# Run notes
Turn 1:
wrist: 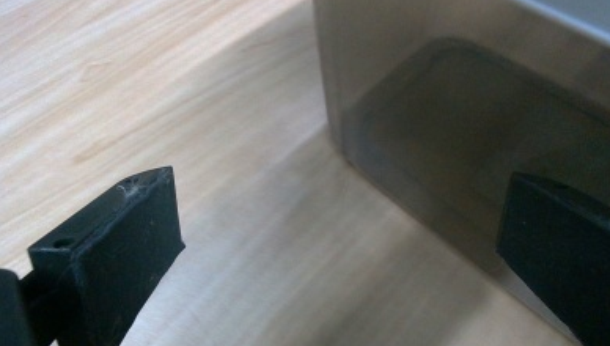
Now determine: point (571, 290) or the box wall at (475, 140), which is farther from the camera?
The box wall at (475, 140).
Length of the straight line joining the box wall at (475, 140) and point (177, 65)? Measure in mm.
192 mm.
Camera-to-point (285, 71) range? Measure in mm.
213 mm.
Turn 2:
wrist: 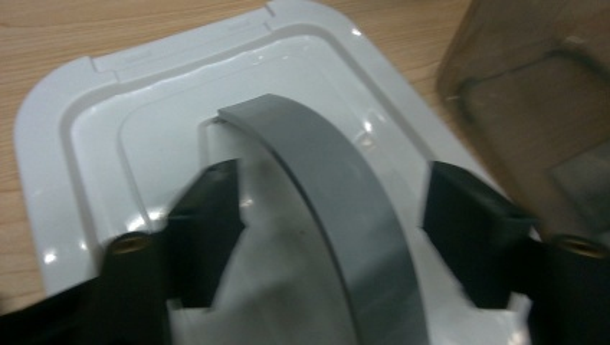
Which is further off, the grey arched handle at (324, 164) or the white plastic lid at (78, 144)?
The white plastic lid.
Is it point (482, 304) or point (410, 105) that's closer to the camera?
Point (482, 304).
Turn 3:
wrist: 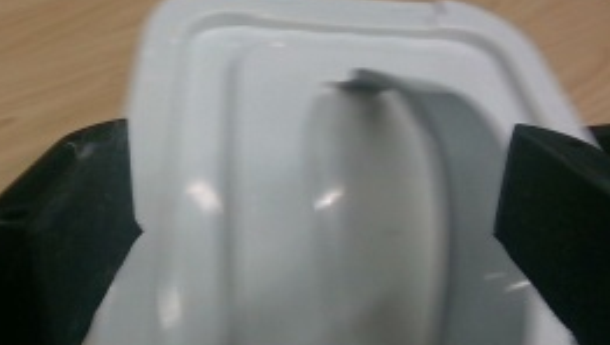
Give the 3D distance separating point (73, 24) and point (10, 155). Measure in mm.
127 mm.
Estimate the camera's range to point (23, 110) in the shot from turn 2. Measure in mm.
141 mm.
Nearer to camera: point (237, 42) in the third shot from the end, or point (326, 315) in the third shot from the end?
Point (326, 315) in the third shot from the end.
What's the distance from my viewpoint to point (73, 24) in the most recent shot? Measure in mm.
371 mm.
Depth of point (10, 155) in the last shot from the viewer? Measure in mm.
296 mm.
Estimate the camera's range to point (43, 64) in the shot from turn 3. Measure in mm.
342 mm.
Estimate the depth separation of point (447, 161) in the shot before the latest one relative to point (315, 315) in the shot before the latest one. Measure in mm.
33 mm.
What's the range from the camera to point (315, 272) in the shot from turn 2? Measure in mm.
126 mm.
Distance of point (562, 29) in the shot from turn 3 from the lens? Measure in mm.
476 mm.
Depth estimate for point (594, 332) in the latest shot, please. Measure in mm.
79 mm.
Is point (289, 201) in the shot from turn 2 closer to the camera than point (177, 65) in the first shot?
Yes.
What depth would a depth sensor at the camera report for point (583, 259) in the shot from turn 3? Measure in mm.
81 mm.
